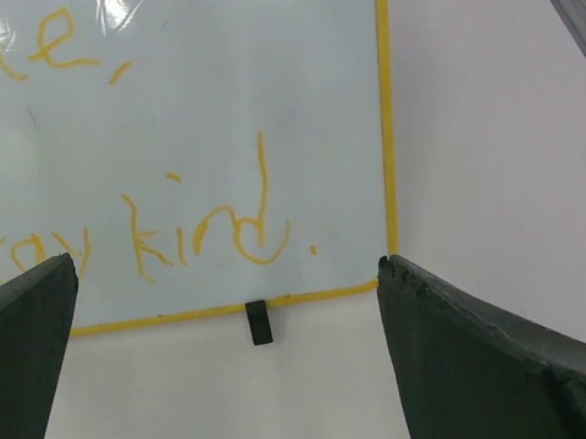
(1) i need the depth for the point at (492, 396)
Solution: Depth: 0.088 meters.
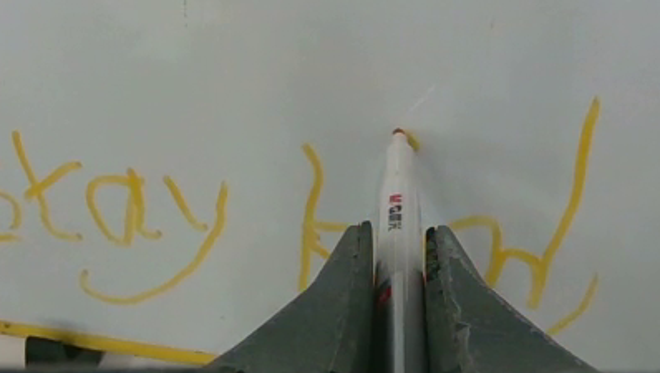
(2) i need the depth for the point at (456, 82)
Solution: Depth: 0.204 meters.
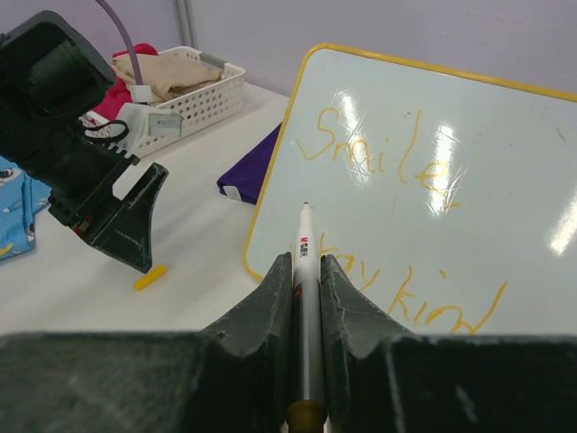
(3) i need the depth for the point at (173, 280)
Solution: Depth: 0.493 meters.
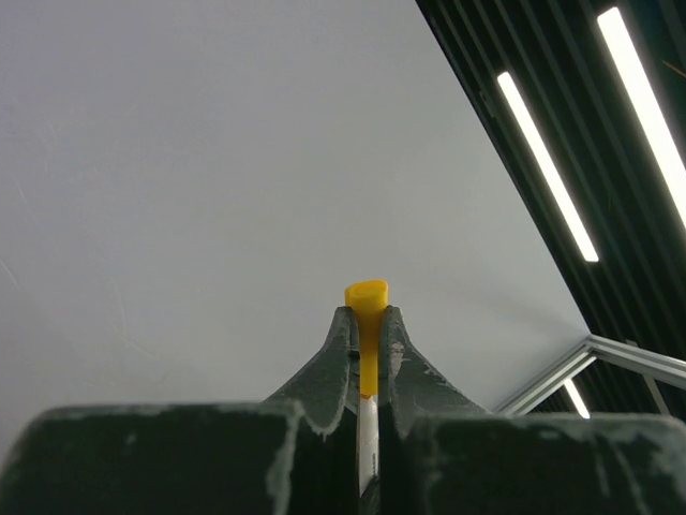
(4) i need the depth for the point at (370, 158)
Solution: Depth: 0.776 meters.
